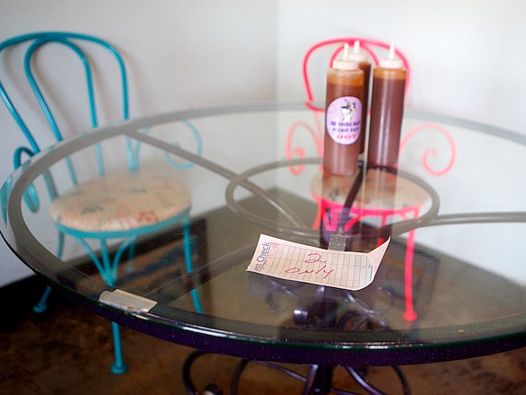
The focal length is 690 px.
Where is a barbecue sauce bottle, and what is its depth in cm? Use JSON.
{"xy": [343, 116], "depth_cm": 125.5}
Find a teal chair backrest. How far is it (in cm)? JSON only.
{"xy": [38, 92], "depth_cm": 163.7}
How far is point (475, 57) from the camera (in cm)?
193.4
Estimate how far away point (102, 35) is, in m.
1.829
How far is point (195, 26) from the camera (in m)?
2.085
